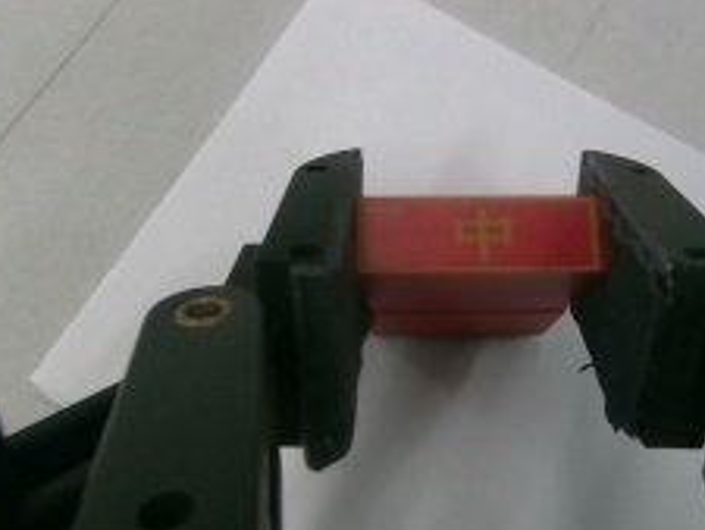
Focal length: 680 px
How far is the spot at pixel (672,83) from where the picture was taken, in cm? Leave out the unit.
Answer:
14.0
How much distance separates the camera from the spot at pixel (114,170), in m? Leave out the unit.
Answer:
0.141
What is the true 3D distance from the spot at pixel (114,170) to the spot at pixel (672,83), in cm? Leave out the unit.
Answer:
11.8
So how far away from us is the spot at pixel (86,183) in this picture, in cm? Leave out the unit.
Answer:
14.1
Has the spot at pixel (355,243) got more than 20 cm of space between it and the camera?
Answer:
No.
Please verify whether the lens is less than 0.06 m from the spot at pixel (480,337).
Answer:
No.
